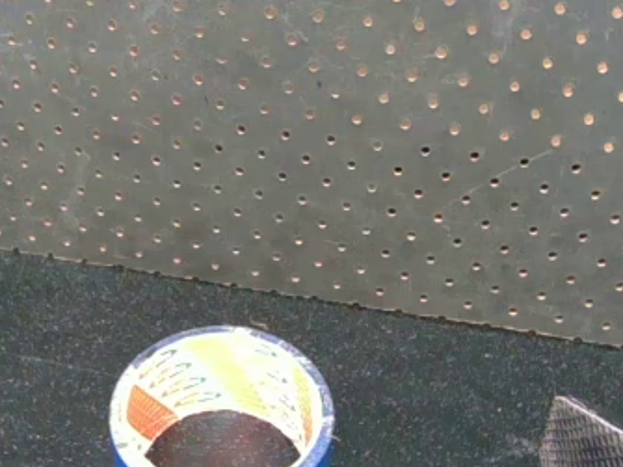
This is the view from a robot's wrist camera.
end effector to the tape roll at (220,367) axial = 6 in
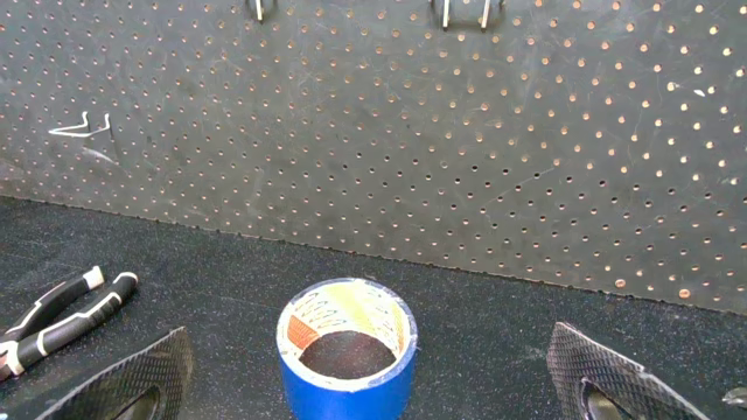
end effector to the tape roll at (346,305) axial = 6 in
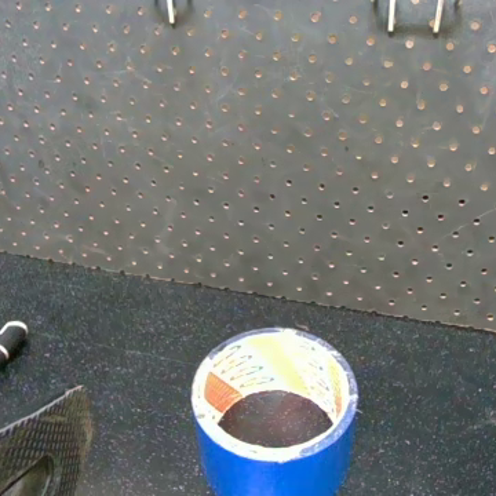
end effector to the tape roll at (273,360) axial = 6 in
